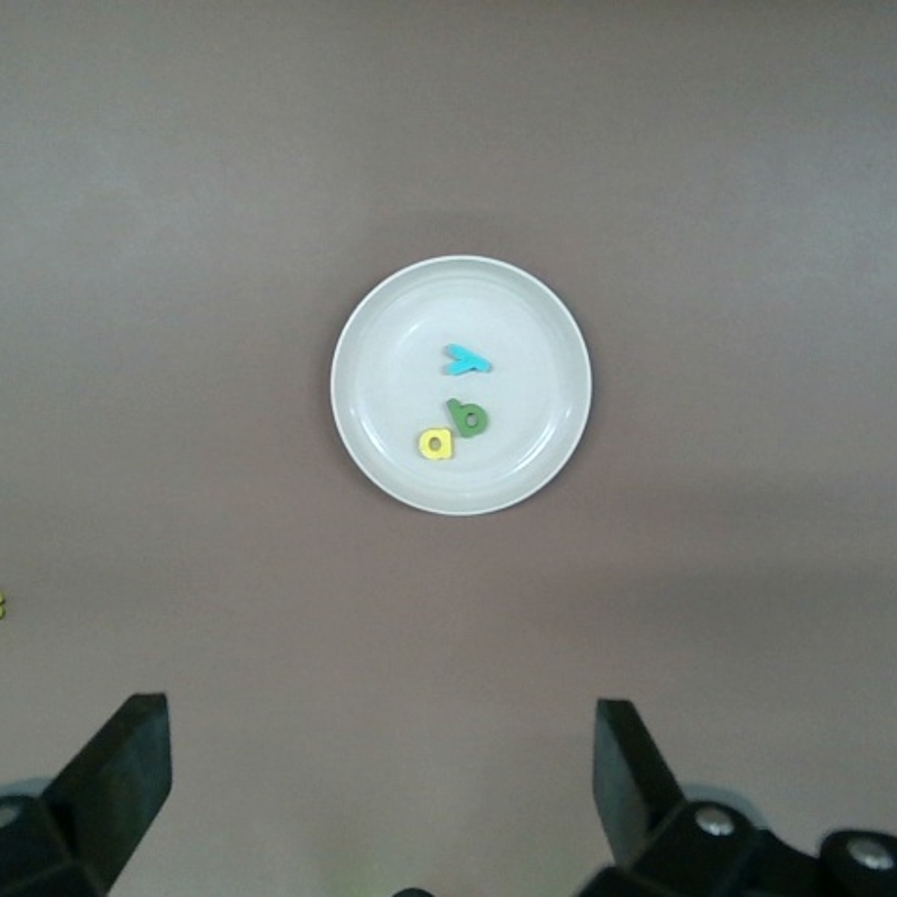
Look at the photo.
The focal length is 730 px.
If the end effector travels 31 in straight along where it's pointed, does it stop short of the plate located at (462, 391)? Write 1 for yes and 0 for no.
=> 0
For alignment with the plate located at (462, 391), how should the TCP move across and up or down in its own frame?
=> right 1.4 in / up 2.3 in
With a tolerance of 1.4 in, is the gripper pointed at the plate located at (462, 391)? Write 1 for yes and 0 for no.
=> 0
